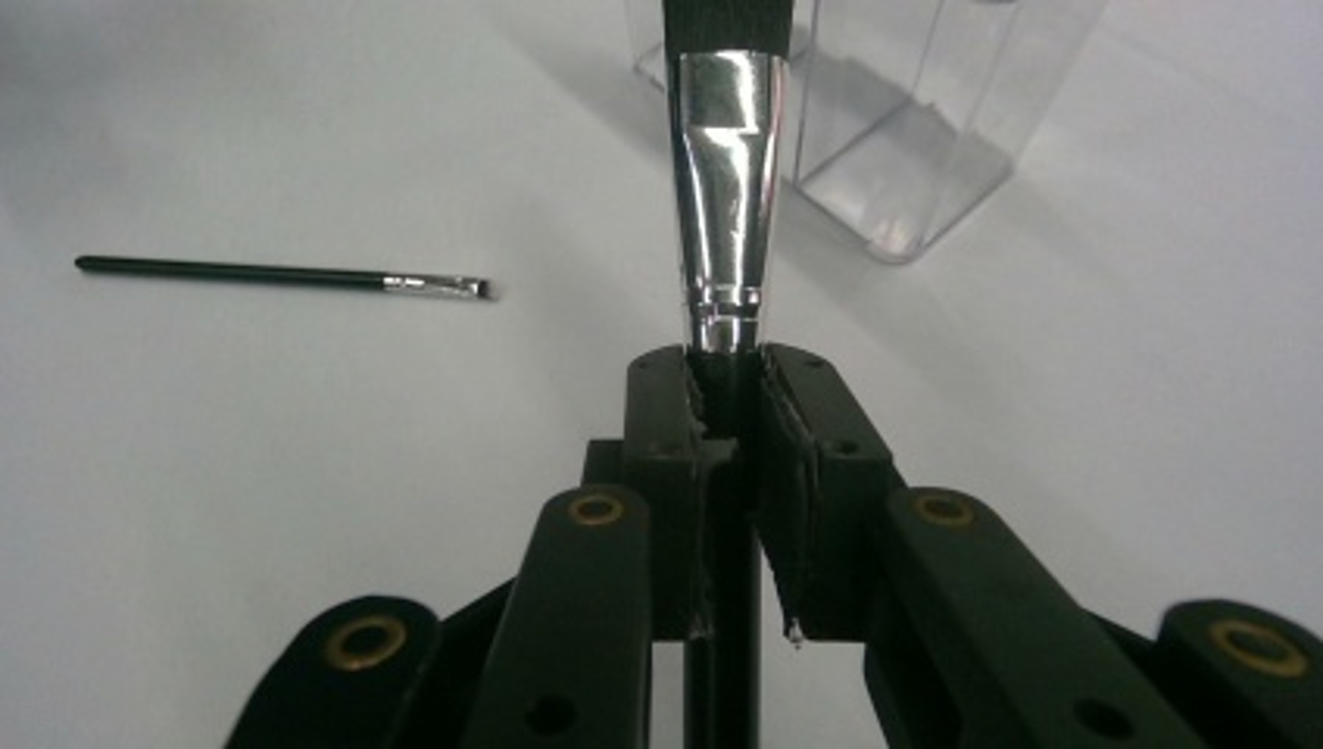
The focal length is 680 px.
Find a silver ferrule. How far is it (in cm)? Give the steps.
Location: (728, 85)
Opposite edges: (727, 51), (727, 351)
Apparent span = 351 - 51 = 300 px
Actual span: about 4.0 cm
Distance = focal length * actual span / apparent span = 680 * 4.0 / 300 = 9.1 cm
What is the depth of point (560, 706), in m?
0.048
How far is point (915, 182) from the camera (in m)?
0.172
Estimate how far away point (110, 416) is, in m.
0.204
